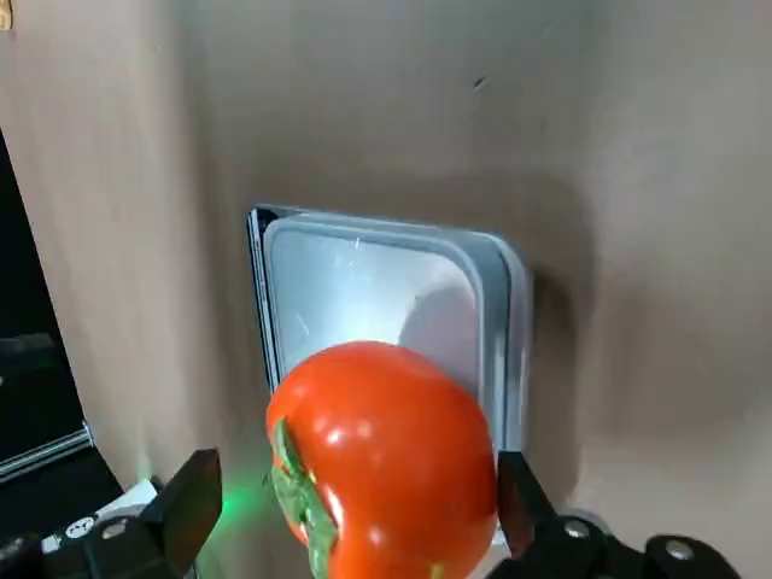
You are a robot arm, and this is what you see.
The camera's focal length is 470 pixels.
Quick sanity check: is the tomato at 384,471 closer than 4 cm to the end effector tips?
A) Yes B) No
A
